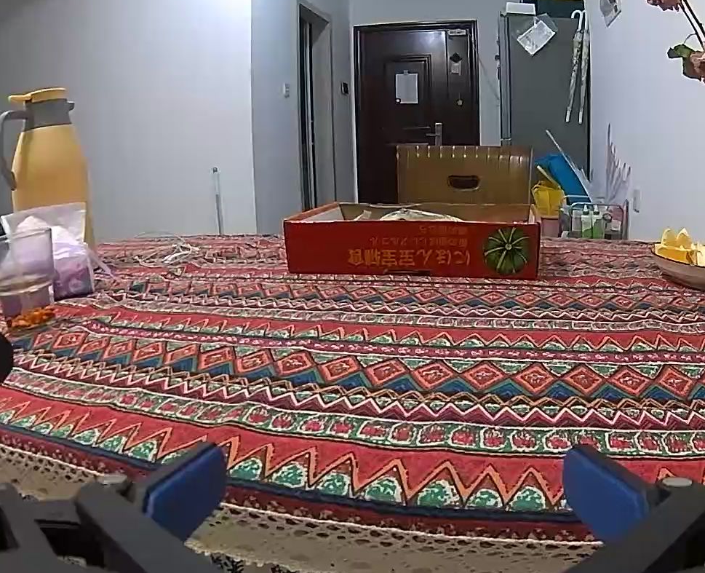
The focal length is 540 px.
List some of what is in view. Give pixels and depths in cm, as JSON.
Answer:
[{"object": "box", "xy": [412, 247], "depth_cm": 64.6}]

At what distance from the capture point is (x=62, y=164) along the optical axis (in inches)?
29.10

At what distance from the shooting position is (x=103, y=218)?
3408mm

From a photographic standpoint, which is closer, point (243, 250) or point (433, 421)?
point (433, 421)

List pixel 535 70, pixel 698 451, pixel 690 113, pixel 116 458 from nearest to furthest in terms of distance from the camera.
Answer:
1. pixel 698 451
2. pixel 116 458
3. pixel 690 113
4. pixel 535 70

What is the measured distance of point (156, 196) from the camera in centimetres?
325.7

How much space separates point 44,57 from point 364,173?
120.90 inches

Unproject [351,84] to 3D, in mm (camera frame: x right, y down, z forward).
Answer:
(-37, -1901, 4846)

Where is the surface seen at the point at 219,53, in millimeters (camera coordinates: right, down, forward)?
(-805, -1381, 2940)

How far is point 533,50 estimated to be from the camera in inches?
114.87

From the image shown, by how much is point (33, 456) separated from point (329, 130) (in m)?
4.433

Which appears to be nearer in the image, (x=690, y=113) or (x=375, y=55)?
(x=690, y=113)

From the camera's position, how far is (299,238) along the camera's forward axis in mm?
687

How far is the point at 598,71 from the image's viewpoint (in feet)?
8.432

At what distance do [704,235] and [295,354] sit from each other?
1261mm

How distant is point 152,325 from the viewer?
0.512m

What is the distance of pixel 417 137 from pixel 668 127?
3.520 m

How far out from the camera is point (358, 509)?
234 mm
